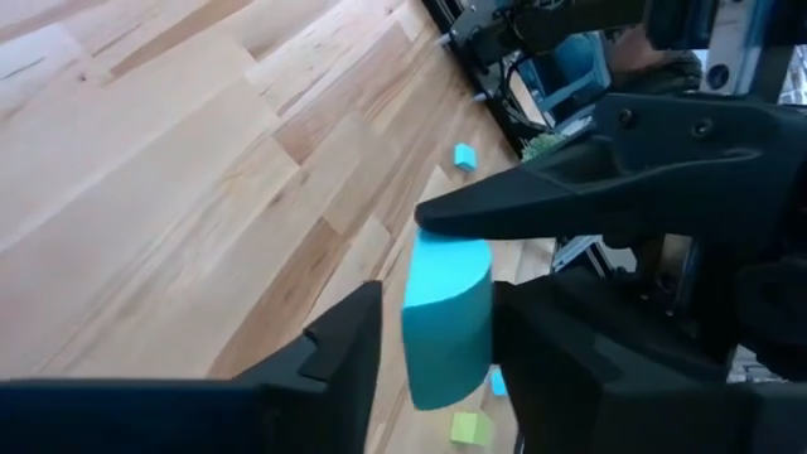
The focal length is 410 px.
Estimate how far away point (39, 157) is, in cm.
24.0
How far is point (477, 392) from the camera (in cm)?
50.1
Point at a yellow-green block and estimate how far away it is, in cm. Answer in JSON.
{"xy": [472, 424], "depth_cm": 44.1}
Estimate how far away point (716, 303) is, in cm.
13.0
